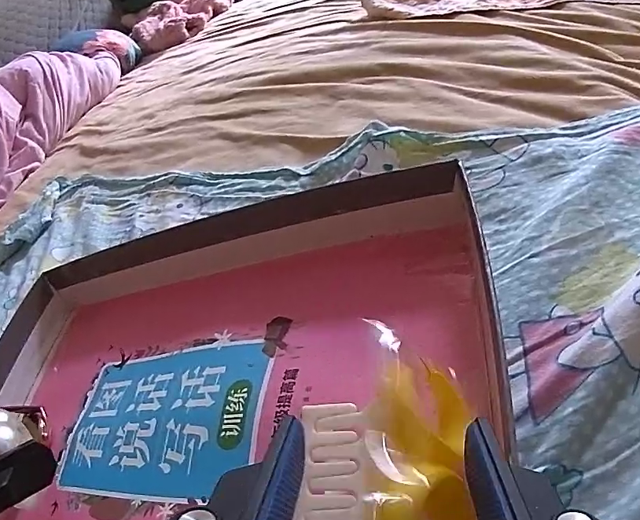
From where this photo was taken, how far away is the spot at pixel (609,433), in mm?
Answer:
135 millimeters
From where this photo was taken, how far away is the spot at pixel (340,110), in mm?
Answer:
442 millimeters
From where this photo was taken, how far away is the spot at pixel (226,311), in mm?
Answer:
261 millimeters
From where this photo was taken, how far away is the spot at pixel (591,273), in mm?
Answer:
185 millimeters
